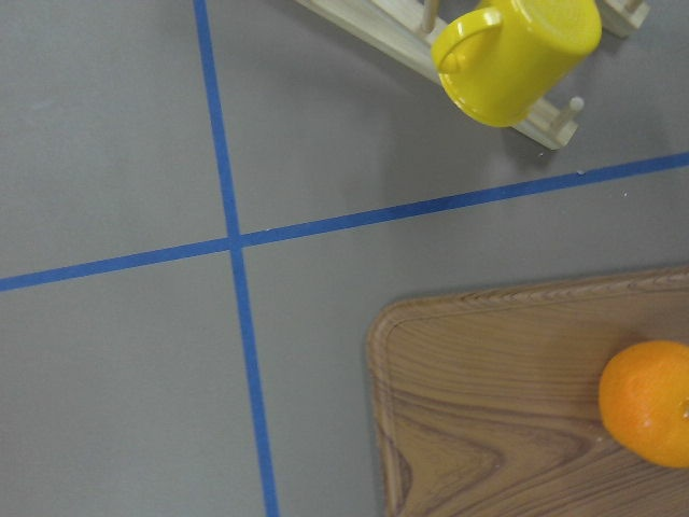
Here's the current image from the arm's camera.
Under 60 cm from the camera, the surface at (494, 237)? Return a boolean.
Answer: true
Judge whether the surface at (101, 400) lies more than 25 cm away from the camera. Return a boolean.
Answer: true
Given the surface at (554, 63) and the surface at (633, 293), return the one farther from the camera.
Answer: the surface at (633, 293)
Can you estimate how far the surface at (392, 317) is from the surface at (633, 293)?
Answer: ~17.0 cm
